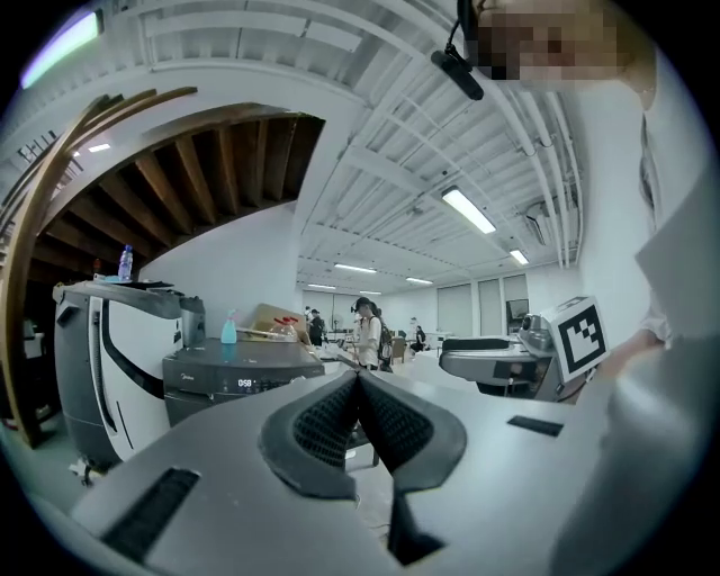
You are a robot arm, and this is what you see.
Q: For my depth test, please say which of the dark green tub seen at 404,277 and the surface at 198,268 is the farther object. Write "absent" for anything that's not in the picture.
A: absent
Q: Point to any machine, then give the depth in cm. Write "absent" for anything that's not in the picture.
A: 232,377, 44cm
